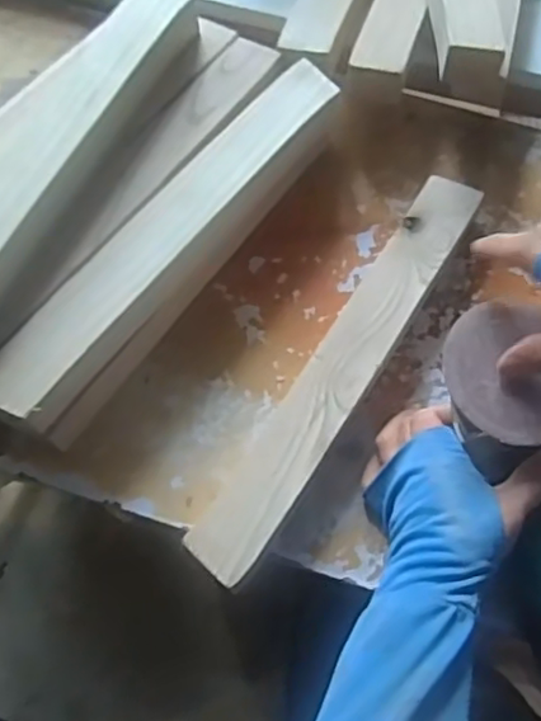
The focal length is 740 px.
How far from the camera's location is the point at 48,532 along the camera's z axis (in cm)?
129.0

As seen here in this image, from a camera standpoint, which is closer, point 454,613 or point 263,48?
point 454,613

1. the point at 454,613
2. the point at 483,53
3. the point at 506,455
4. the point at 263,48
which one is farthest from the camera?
the point at 263,48

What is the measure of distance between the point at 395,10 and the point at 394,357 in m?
0.30

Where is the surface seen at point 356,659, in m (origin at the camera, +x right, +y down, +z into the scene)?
(0.047, 0.157, 0.405)

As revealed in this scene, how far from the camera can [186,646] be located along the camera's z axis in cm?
120.2

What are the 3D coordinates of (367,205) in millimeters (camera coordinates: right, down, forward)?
(86, -137, 638)

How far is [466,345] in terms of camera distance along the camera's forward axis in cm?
46.3

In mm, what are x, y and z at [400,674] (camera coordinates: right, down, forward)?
(69, 161, 392)

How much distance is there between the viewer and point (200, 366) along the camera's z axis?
0.59m

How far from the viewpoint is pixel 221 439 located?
0.57 metres

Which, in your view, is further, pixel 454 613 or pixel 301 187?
pixel 301 187

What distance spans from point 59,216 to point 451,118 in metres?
0.36

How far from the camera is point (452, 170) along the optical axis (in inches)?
25.43

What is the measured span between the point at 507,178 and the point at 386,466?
29.9 centimetres

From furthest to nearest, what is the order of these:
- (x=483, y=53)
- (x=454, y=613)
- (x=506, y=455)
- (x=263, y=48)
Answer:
(x=263, y=48) > (x=483, y=53) > (x=506, y=455) > (x=454, y=613)

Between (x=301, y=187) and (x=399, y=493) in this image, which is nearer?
(x=399, y=493)

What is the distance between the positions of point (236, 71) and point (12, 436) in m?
0.33

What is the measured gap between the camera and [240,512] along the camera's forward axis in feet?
1.67

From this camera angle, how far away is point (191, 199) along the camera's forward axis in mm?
560

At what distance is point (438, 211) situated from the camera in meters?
0.58

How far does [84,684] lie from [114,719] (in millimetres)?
71

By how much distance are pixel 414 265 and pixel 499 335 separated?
0.404ft
